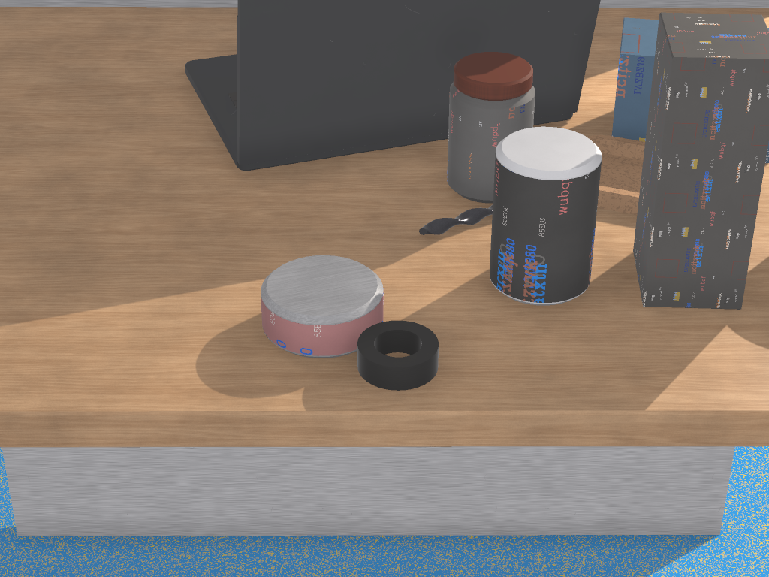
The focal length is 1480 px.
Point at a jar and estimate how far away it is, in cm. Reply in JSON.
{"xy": [485, 117], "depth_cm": 114.0}
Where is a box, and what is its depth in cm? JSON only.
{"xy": [703, 160], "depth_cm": 99.6}
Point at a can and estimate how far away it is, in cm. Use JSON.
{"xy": [544, 215], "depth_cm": 101.9}
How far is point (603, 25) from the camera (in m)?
1.490
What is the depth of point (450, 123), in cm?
117.2
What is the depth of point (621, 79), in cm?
122.7
